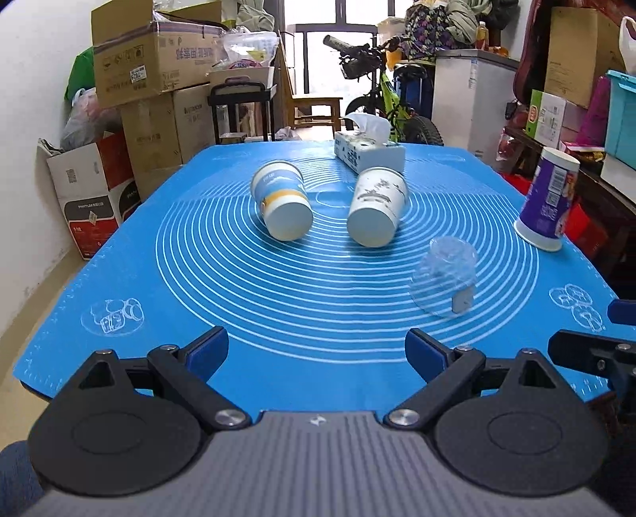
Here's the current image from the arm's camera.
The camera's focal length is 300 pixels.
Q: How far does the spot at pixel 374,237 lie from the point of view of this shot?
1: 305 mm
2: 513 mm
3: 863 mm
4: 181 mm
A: 1
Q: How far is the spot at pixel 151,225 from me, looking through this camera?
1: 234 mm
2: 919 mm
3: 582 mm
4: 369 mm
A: 4
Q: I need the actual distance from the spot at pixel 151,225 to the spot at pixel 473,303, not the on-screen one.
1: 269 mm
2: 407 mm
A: 2
